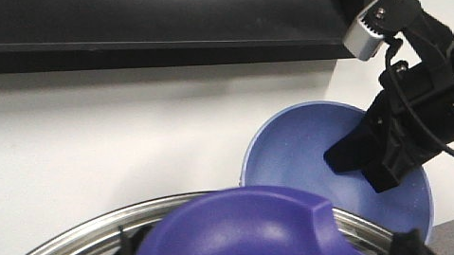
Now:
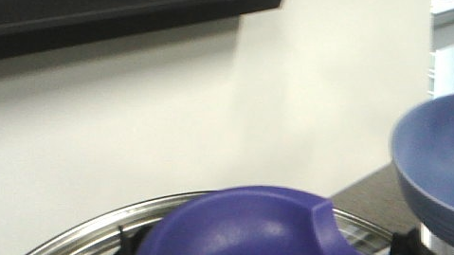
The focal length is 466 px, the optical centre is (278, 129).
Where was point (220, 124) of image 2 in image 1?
hidden
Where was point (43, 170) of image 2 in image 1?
[158, 161]
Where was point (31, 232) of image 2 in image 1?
hidden
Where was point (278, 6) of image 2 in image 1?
[370, 55]
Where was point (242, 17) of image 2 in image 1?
[337, 61]
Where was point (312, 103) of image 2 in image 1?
hidden
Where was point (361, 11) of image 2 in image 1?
hidden
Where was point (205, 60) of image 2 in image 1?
[299, 92]
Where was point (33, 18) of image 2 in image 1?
[184, 39]
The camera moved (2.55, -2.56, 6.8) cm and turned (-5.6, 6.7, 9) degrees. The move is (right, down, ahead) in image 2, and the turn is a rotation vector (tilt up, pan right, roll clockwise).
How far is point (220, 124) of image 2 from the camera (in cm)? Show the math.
Match in image 1: hidden, so can't triangulate
Depth ≈ 52.4 cm
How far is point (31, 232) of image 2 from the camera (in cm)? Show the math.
Match in image 1: hidden, so can't triangulate
Depth ≈ 41.9 cm
